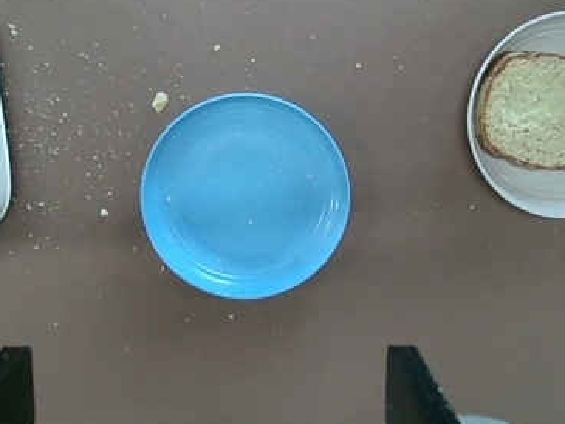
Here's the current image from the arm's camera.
To fit around the blue plate, the fingers should spread 19.8 cm.
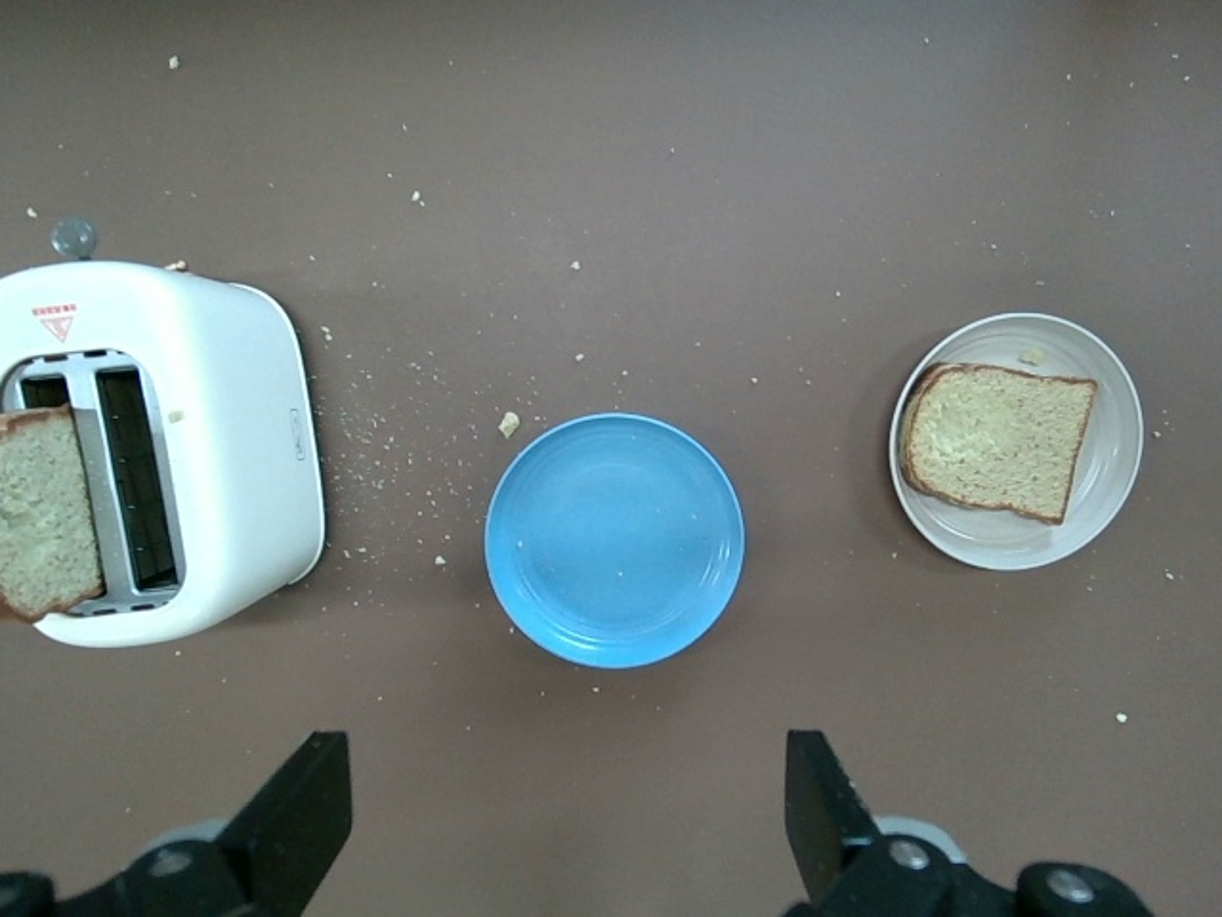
To fit around the bread slice seen at (990, 434), the fingers should spread 13.7 cm.
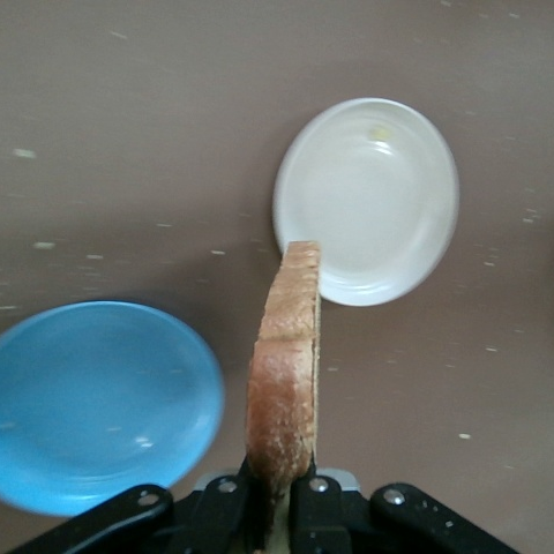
To fit around the bread, the fingers should spread 1.9 cm.
